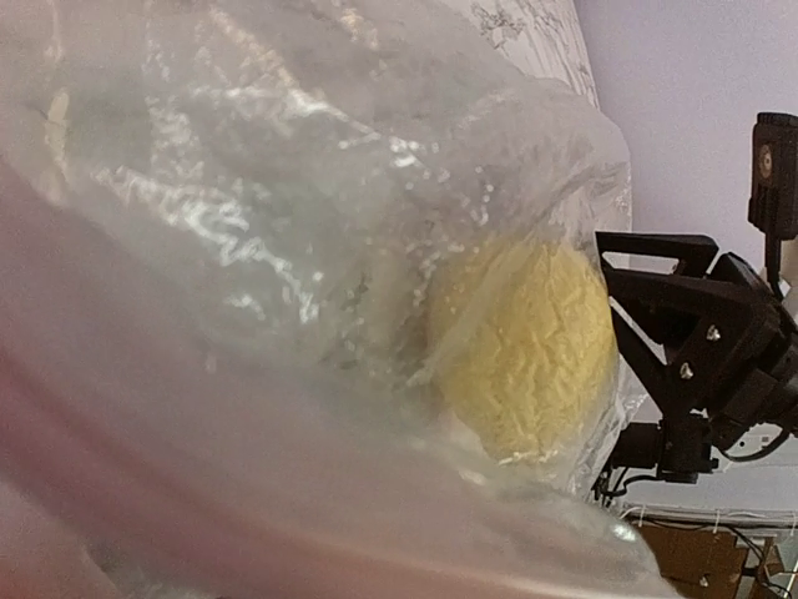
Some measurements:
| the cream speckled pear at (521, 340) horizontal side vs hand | Right. |
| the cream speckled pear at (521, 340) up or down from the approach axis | Up. |
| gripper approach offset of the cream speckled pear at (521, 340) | 6cm. |
